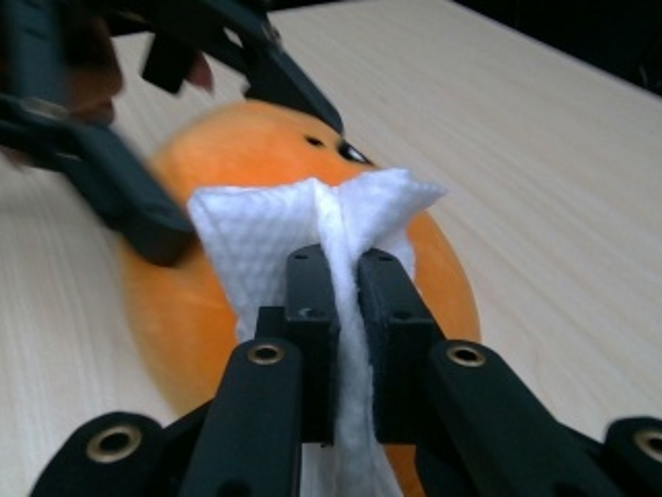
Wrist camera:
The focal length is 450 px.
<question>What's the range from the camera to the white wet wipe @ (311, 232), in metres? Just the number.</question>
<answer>0.109</answer>
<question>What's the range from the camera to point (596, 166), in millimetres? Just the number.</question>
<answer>369</answer>
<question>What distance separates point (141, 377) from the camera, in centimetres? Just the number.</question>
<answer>20.1</answer>
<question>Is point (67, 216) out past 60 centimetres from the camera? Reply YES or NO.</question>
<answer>NO</answer>
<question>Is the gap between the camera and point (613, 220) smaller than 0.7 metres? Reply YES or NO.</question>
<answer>YES</answer>
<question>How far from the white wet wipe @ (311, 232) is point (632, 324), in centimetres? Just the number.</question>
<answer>23.0</answer>
